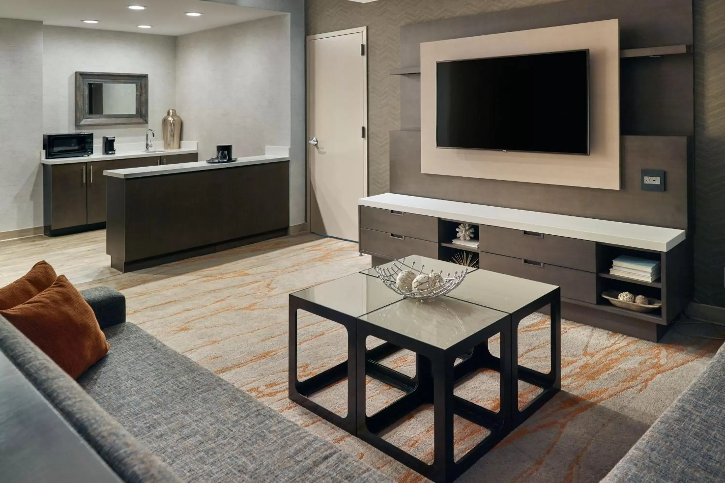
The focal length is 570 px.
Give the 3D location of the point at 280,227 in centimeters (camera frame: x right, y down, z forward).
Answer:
(-84, -14, 583)

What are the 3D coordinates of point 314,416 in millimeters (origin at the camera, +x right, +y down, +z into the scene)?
(-202, 740, 2404)

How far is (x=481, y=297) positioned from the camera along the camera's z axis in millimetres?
2467

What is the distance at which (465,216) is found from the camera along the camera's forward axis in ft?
12.8

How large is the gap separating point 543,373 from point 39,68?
5674 mm

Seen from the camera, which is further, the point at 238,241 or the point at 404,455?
the point at 238,241

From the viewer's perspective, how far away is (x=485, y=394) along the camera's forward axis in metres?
2.57

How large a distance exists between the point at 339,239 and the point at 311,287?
3089 mm

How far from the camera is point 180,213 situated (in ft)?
16.1

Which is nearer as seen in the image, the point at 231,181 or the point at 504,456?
the point at 504,456

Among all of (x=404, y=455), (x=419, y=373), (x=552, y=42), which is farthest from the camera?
(x=552, y=42)

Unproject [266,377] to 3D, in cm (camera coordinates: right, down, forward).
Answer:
(-47, 66, 277)

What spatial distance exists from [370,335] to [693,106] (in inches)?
96.7

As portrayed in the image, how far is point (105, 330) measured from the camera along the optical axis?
228 cm

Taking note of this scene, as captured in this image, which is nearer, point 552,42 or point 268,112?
point 552,42

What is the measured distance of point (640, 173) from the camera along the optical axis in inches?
134

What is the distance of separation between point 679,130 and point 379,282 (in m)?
2.05

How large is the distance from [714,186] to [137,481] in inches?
137

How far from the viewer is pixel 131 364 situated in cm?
197

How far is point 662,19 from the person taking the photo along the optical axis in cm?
329

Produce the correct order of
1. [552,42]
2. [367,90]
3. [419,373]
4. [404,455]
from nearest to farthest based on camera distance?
[404,455], [419,373], [552,42], [367,90]

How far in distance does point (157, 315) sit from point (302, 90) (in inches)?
119

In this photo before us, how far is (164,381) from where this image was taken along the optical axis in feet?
6.06
